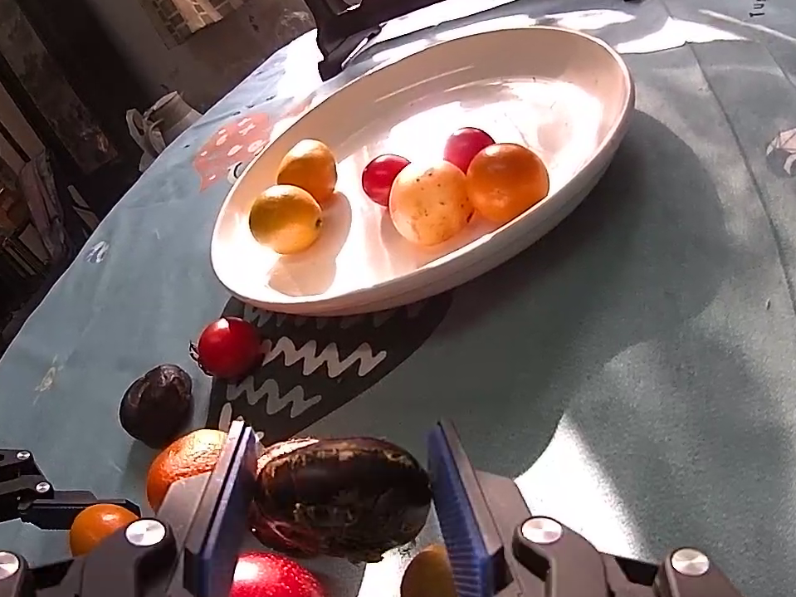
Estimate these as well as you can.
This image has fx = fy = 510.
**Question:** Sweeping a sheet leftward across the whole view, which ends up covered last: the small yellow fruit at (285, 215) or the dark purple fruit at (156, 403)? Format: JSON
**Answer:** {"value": "the dark purple fruit"}

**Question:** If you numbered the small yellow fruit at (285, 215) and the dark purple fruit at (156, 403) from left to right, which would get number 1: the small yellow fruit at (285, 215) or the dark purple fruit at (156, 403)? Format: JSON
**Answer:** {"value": "the dark purple fruit"}

